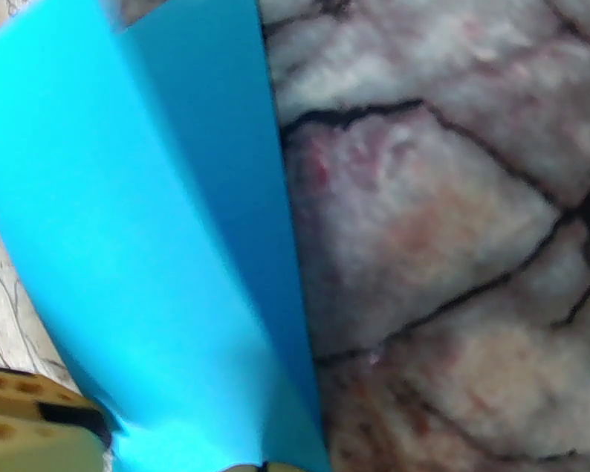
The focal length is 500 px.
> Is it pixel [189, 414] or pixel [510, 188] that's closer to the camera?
pixel [510, 188]
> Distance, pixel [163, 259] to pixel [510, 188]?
62 mm
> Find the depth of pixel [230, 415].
96 mm
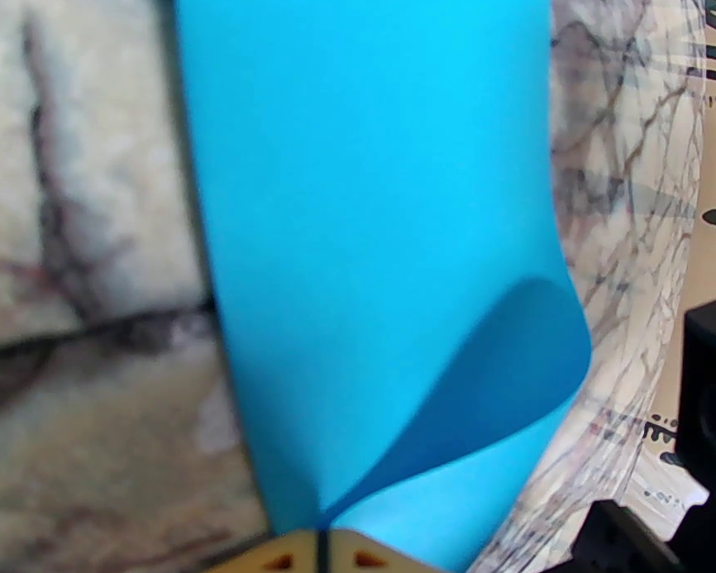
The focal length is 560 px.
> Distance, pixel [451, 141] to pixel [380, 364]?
39 mm
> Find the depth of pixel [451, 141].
92 mm
